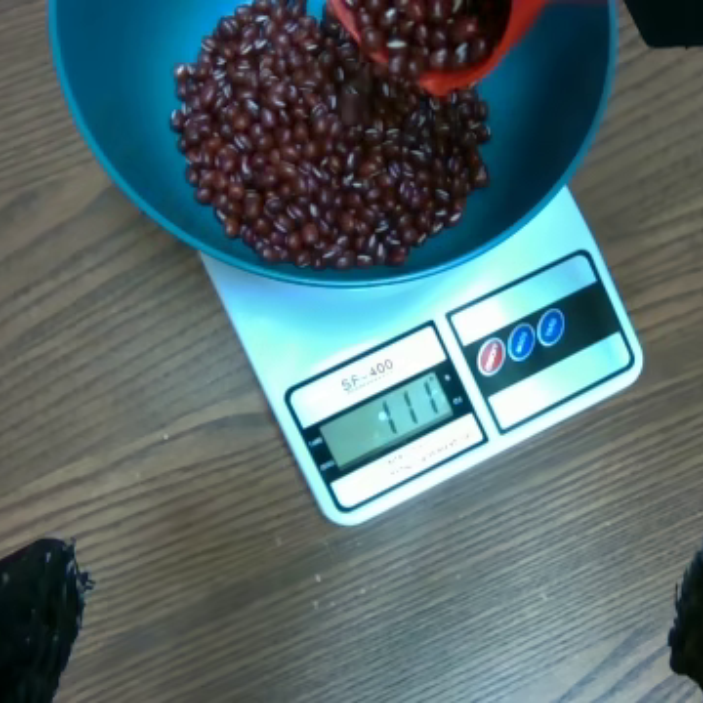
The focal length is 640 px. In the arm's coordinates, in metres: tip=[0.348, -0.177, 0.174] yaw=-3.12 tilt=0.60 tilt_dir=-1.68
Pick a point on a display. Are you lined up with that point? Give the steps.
Display: at (393, 414)
Going straight down, the gripper lands at: (352, 491)
Offset right in the picture ≈ 0.016 m
Offset up in the picture ≈ 0.031 m
Picture right, in the arm's axes = (cos(yaw), sin(yaw)) = (cos(-3.12), sin(-3.12)) = (-1.000, -0.022)
Picture up, in the arm's axes = (-sin(yaw), cos(yaw)) = (0.022, -1.000)
Move = offset right * picture right + offset up * picture up = 0.016 * (-1.000, -0.022) + 0.031 * (0.022, -1.000) = (-0.015, -0.031) m
Goal = tip + move = (0.348, -0.177) + (-0.015, -0.031) = (0.333, -0.208) m
Length of the move = sqrt((-0.015)^2 + (-0.031)^2) = 0.034 m
Lined up (within 0.02 m)? 0.034 >= 0.02, so no
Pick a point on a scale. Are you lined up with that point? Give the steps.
Scale: at (545, 399)
Going straight down, the gripper lands at: (352, 491)
Offset right in the picture ≈ 0.081 m
Offset up in the picture ≈ 0.038 m
Picture right, in the arm's axes = (cos(yaw), sin(yaw)) = (cos(-3.12), sin(-3.12)) = (-1.000, -0.022)
Picture up, in the arm's axes = (-sin(yaw), cos(yaw)) = (0.022, -1.000)
Move = offset right * picture right + offset up * picture up = 0.081 * (-1.000, -0.022) + 0.038 * (0.022, -1.000) = (-0.080, -0.040) m
Goal = tip + move = (0.348, -0.177) + (-0.080, -0.040) = (0.268, -0.217) m
Length of the move = sqrt((-0.080)^2 + (-0.040)^2) = 0.089 m
Lined up (within 0.02 m)? 0.089 >= 0.02, so no
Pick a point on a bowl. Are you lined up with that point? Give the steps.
Bowl: at (137, 137)
Going straight down, the gripper lands at: (352, 491)
Offset right in the picture ≈ -0.076 m
Offset up in the picture ≈ 0.121 m
Picture right, in the arm's axes = (cos(yaw), sin(yaw)) = (cos(-3.12), sin(-3.12)) = (-1.000, -0.022)
Picture up, in the arm's axes = (-sin(yaw), cos(yaw)) = (0.022, -1.000)
Move = offset right * picture right + offset up * picture up = -0.076 * (-1.000, -0.022) + 0.121 * (0.022, -1.000) = (0.079, -0.119) m
Goal = tip + move = (0.348, -0.177) + (0.079, -0.119) = (0.427, -0.296) m
Length of the move = sqrt(0.079^2 + (-0.119)^2) = 0.143 m
Lined up (within 0.02 m)? 0.143 >= 0.02, so no
